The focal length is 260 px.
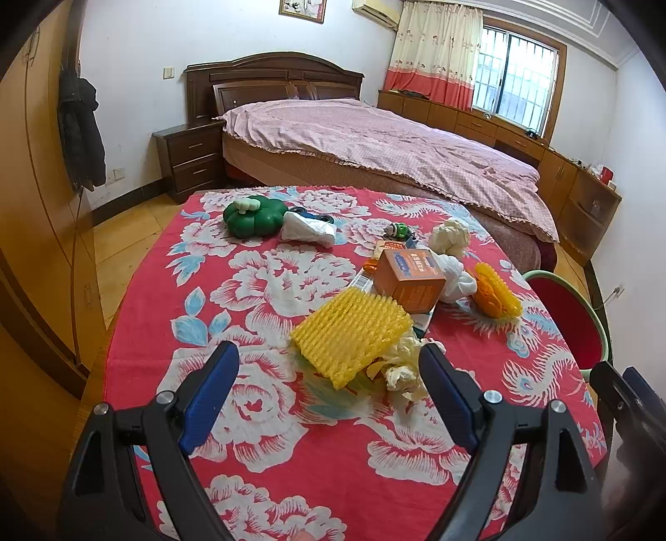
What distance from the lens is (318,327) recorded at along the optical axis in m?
0.20

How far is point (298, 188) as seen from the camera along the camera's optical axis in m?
0.47

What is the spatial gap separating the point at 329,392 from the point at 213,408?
12.7 centimetres

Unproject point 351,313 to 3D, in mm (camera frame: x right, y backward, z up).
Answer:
(18, -205, -31)

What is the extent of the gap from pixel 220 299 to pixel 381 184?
0.82 meters

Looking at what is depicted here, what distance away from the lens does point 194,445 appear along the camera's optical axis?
5.9 cm

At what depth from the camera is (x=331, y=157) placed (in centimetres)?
101.6

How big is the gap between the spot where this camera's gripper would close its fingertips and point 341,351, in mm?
49

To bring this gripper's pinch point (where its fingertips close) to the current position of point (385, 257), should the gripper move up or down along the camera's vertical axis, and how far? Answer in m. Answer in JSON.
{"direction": "up", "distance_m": 0.051}

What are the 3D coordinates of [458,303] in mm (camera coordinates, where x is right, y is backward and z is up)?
(152, -275, -33)

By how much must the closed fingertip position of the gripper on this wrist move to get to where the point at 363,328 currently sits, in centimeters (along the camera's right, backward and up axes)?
(2.5, -5.6, -0.5)

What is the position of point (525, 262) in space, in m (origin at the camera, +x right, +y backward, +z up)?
(0.660, -0.676, 0.044)

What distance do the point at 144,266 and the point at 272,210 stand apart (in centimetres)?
19.7

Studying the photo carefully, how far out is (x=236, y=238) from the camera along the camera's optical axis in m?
0.33

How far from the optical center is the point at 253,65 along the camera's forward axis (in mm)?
1517

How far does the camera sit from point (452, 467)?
0.460ft

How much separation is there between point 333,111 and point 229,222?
1.90 m

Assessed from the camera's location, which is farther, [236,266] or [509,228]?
[509,228]

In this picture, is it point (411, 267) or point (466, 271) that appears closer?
point (411, 267)

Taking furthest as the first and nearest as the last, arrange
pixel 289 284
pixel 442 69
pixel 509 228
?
pixel 442 69
pixel 509 228
pixel 289 284

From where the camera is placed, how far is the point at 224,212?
0.34m

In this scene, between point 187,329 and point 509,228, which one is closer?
point 187,329

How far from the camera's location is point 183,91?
128.7 cm

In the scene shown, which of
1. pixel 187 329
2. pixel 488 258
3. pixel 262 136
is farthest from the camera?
pixel 262 136

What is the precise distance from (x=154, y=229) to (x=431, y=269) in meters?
1.62

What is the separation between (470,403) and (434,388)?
0.03 m

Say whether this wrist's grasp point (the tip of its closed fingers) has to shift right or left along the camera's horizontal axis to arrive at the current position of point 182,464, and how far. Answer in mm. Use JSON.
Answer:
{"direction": "left", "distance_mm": 37}
